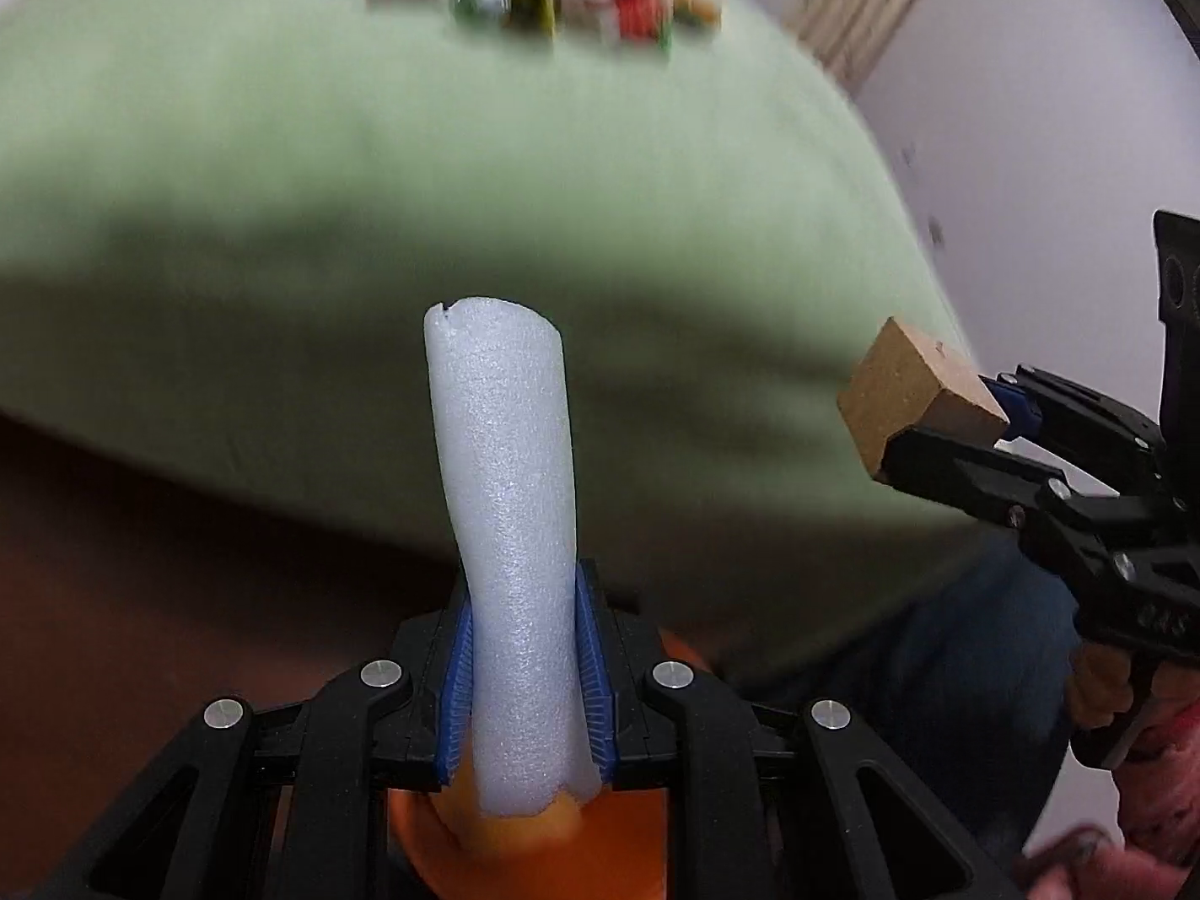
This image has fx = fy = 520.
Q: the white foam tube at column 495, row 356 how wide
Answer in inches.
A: Probably around 1.0 in.
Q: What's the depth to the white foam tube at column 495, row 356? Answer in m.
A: The camera is 0.116 m from the white foam tube at column 495, row 356.
